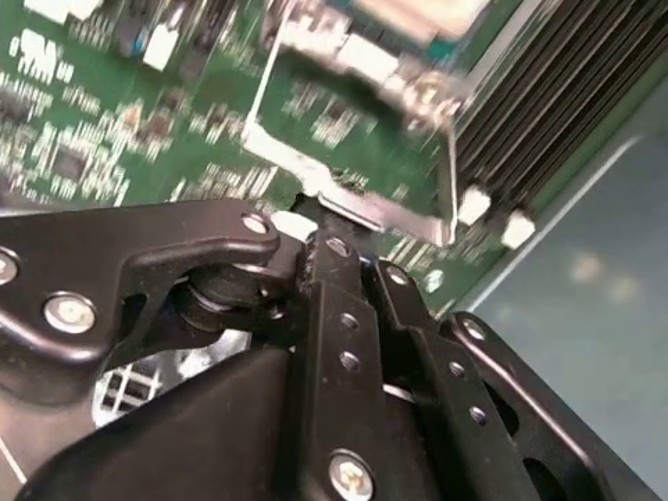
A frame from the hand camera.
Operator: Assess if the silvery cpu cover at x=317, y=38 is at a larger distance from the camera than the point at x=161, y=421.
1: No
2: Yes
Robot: 2
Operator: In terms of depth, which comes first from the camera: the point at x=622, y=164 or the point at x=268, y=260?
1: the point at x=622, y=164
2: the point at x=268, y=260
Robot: 2
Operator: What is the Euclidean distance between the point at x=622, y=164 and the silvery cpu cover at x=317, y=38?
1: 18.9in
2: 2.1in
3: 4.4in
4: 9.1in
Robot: 3
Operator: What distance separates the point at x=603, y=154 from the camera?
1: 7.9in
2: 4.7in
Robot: 1
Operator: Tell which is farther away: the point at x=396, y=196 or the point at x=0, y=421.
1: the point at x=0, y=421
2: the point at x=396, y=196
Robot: 2
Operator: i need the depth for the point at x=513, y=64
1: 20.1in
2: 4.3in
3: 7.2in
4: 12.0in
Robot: 3
